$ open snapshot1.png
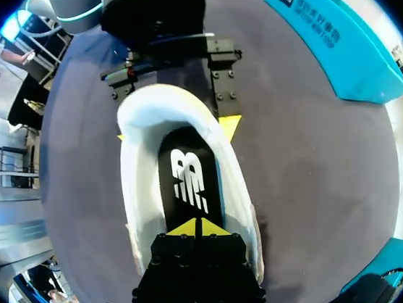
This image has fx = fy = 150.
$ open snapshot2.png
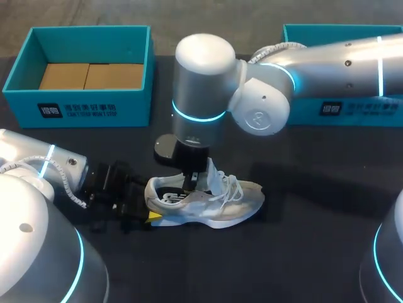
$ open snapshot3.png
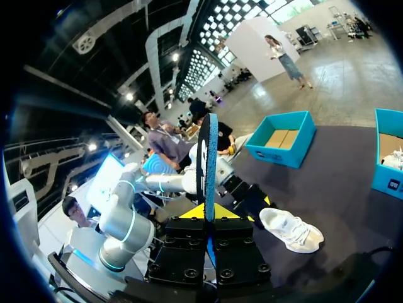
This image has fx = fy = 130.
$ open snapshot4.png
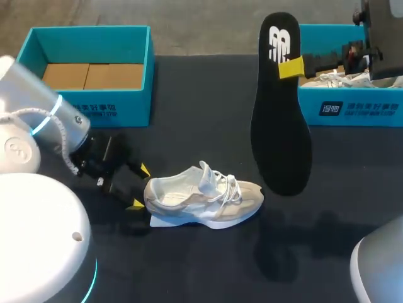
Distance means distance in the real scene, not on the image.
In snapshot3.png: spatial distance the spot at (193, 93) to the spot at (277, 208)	7589 mm.
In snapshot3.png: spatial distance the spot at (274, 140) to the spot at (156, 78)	6651 mm.
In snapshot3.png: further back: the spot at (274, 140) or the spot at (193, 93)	The spot at (193, 93).
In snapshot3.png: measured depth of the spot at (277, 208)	517 mm.
